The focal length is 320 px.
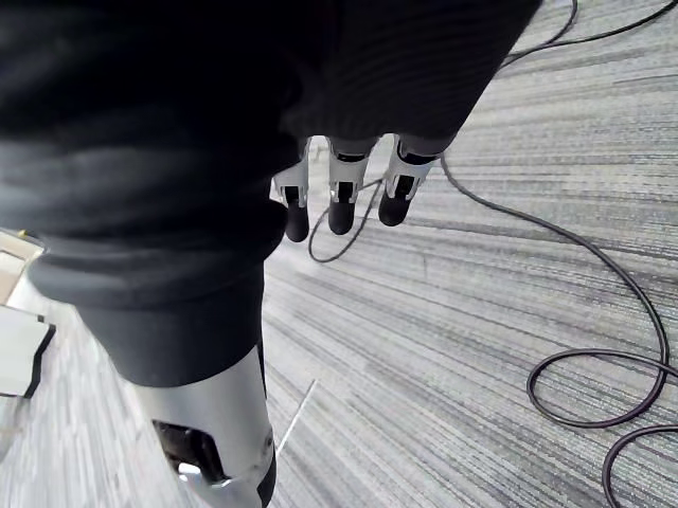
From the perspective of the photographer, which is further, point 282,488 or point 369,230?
point 369,230

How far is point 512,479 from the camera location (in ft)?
1.08

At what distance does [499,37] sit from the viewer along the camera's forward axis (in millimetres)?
66

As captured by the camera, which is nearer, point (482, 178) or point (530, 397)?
point (530, 397)

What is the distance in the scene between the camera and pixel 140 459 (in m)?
0.81

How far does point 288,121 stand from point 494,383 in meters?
0.40

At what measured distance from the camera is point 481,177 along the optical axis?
0.49m

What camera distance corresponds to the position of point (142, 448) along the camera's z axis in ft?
2.69

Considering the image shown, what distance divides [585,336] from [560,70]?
397 millimetres

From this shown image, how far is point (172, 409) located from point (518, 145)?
554 mm

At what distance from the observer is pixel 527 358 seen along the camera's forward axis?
1.190 feet

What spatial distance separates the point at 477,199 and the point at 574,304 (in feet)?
0.64

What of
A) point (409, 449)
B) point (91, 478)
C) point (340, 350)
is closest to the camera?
point (409, 449)

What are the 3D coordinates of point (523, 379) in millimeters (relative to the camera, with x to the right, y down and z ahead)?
(216, 123, 356)

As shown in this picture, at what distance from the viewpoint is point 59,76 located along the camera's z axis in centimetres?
3.7

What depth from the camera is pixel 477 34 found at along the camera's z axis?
0.06 meters

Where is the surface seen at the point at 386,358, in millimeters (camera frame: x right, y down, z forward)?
(85, 133, 474)

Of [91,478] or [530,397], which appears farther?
[91,478]

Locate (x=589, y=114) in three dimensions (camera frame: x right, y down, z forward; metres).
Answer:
(0.346, -0.203, 0.423)

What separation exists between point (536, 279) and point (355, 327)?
0.27m

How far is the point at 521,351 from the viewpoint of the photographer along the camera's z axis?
368 mm

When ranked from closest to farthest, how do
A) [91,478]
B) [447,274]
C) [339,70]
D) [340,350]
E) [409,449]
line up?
[339,70], [409,449], [447,274], [340,350], [91,478]

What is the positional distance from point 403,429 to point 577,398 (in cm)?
19.7
